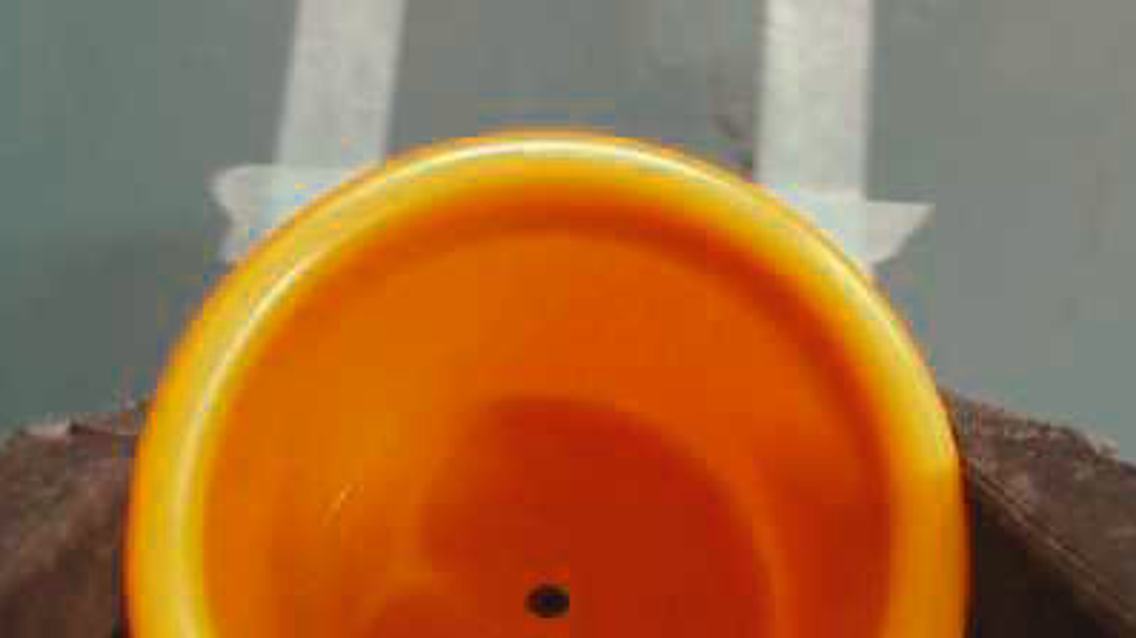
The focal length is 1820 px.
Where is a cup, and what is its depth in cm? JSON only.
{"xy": [547, 553], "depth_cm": 15.3}
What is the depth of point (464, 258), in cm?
13.1
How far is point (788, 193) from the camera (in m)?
0.189
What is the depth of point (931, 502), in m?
0.118
